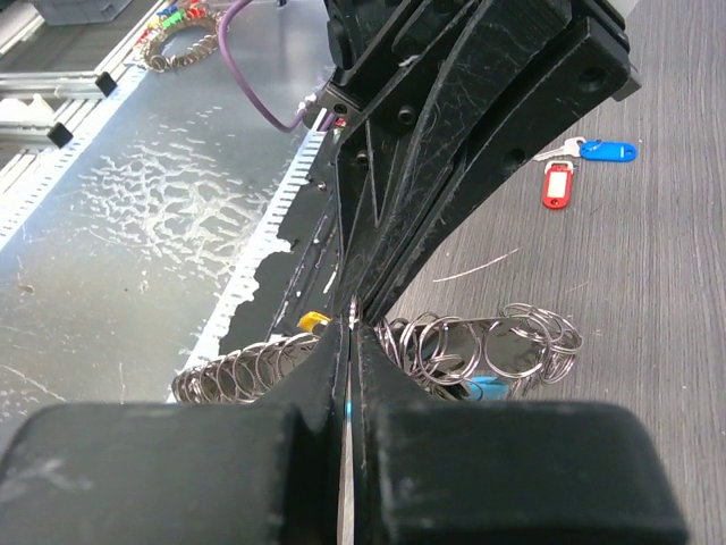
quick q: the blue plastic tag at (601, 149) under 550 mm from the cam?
Yep.
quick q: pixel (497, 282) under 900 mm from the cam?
Yep.
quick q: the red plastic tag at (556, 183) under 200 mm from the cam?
Nope.
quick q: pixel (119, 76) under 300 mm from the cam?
Nope.
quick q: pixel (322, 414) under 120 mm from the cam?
Yep.
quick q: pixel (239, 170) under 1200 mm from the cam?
Yep.
